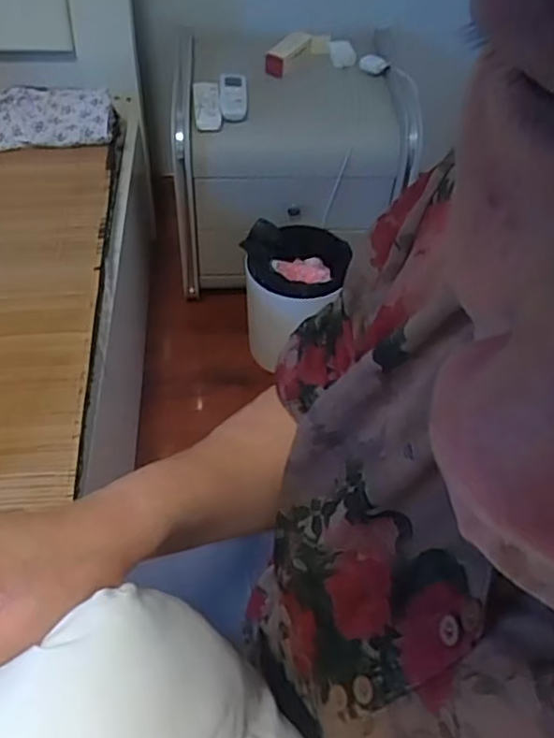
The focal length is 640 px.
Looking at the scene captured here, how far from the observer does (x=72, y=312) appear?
95.6cm

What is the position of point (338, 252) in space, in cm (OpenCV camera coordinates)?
(12.8, -24.6, 133.5)

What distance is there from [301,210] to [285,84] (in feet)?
0.880

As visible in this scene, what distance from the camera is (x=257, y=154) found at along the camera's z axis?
1.257 meters

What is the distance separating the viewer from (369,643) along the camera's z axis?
0.324 m

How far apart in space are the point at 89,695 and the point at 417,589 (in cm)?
15.1

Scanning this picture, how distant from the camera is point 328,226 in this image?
1.345m

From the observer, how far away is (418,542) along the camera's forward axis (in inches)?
12.06

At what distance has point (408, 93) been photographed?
129.9 centimetres

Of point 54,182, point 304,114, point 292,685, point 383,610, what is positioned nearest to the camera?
point 383,610

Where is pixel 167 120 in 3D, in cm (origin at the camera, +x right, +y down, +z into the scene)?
(-29.7, -67.3, 169.8)

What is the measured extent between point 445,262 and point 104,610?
217mm

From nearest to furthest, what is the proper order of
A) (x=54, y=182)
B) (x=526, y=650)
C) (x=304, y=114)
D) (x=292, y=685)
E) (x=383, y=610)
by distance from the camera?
(x=526, y=650), (x=383, y=610), (x=292, y=685), (x=54, y=182), (x=304, y=114)

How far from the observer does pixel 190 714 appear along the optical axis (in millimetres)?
291

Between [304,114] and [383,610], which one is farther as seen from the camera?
[304,114]

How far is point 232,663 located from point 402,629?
0.093 metres

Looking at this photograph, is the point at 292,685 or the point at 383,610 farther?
the point at 292,685

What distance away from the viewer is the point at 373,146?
1.296 m

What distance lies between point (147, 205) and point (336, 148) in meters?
0.539

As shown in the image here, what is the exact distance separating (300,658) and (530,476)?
17.7 centimetres

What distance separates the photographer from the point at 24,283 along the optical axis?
976mm

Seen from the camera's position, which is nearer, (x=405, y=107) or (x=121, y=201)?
(x=121, y=201)

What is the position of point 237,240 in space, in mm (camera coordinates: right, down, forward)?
(-85, -273, 1346)
